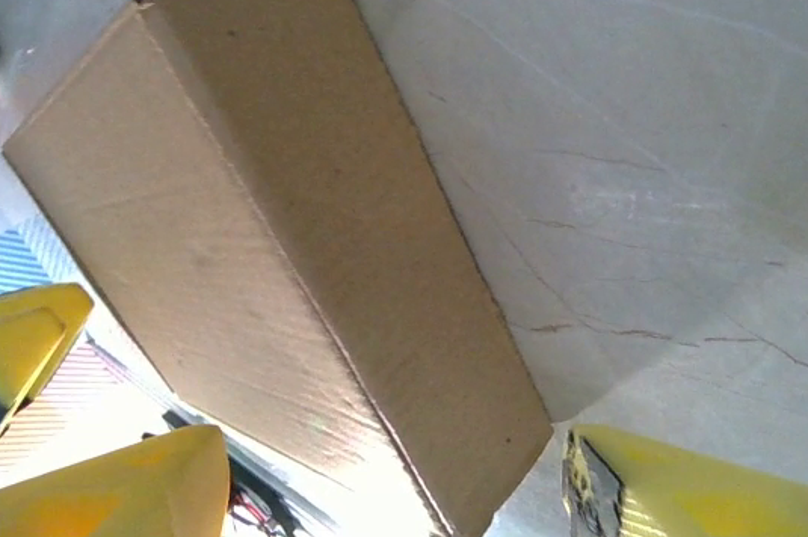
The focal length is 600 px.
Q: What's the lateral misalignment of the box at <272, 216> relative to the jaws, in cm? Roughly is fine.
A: 2 centimeters left
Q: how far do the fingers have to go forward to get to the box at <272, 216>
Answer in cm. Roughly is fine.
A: about 3 centimeters
